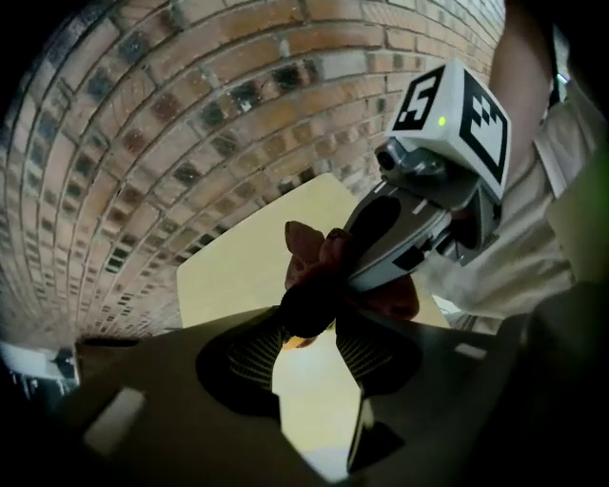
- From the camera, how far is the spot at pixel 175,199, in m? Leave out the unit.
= 0.246
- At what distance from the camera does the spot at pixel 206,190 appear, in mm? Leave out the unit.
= 277
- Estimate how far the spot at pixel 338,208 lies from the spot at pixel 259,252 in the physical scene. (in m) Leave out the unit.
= 0.222
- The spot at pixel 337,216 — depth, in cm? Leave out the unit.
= 33.3
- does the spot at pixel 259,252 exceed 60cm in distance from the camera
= No
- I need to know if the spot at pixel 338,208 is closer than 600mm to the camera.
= Yes
